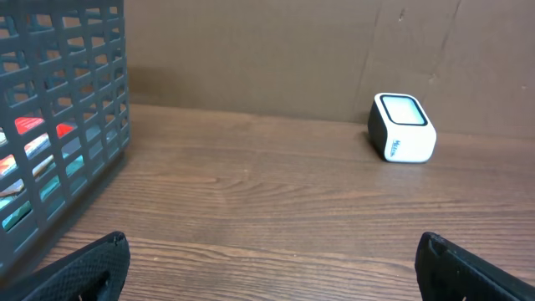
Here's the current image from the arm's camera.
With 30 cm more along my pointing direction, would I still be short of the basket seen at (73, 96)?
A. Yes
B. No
B
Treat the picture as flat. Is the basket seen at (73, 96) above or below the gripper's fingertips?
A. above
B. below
A
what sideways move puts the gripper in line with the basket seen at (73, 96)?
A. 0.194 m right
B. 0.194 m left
B
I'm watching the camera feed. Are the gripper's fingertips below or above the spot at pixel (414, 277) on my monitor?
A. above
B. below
A
